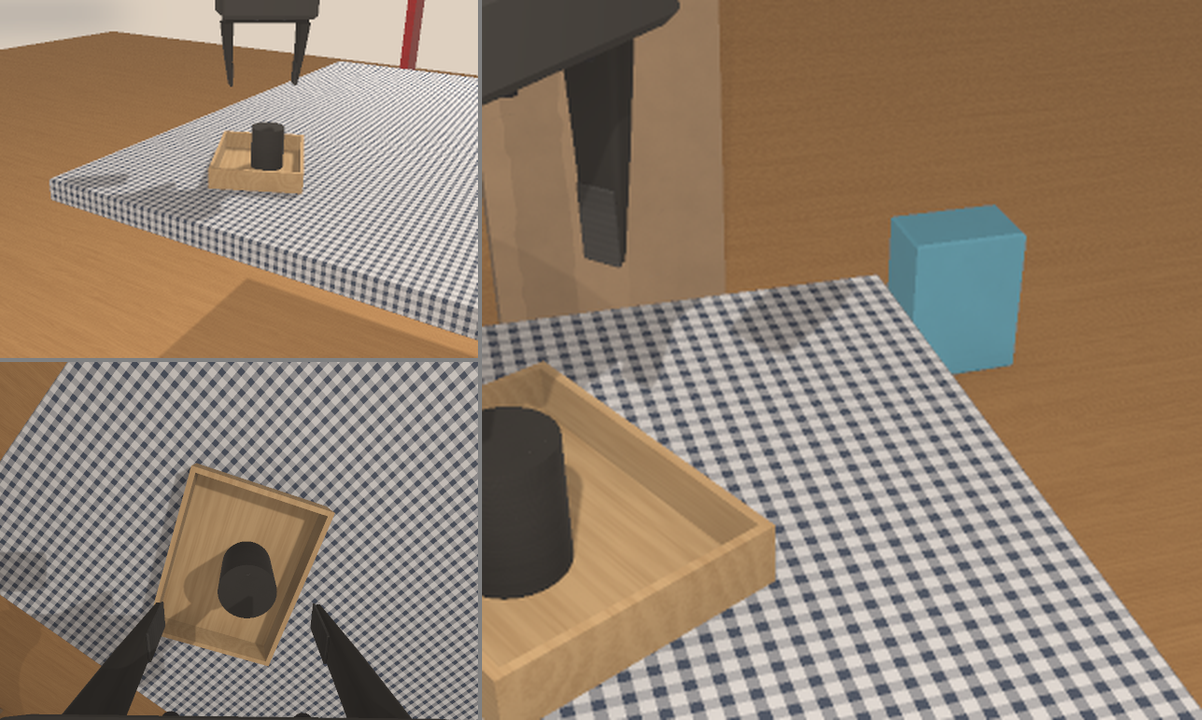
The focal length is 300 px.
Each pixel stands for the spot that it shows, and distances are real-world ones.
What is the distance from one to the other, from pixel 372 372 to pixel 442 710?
337 mm

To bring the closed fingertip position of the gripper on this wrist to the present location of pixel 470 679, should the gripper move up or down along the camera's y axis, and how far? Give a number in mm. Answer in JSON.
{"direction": "down", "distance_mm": 100}

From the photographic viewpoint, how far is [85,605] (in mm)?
286

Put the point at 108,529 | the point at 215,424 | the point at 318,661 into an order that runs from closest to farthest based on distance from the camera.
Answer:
the point at 215,424
the point at 108,529
the point at 318,661

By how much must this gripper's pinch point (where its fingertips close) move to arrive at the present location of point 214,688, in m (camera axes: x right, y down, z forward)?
(-0.025, 0.113, 0.150)

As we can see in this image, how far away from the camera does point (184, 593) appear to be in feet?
0.909

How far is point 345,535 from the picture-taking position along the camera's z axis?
0.858ft

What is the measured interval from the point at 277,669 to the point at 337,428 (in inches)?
9.08

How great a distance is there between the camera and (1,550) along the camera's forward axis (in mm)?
270

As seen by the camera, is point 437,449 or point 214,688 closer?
point 437,449

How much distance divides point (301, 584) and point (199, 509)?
0.345 ft

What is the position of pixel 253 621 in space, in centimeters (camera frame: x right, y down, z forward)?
(1.4, 7.6, 28.5)

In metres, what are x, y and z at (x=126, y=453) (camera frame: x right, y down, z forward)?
(-0.090, -0.070, 0.243)

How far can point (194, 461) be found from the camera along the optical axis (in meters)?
0.244

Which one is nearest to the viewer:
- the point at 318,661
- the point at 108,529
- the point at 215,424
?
the point at 215,424

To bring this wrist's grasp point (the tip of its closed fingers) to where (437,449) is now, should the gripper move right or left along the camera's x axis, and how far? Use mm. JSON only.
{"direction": "right", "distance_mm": 157}

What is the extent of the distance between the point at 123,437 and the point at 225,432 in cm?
8.0

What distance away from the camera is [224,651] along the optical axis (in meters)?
0.269

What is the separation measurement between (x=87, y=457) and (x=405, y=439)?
252 mm

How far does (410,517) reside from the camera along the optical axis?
25.6 cm

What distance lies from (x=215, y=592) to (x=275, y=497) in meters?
0.106

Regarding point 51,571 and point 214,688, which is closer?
point 51,571

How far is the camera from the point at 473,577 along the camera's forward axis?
0.272m

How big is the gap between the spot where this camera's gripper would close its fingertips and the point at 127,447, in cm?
16.4

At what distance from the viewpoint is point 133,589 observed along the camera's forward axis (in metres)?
0.280

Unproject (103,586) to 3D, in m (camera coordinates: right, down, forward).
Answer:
(-0.125, 0.042, 0.279)

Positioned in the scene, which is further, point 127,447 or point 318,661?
point 318,661
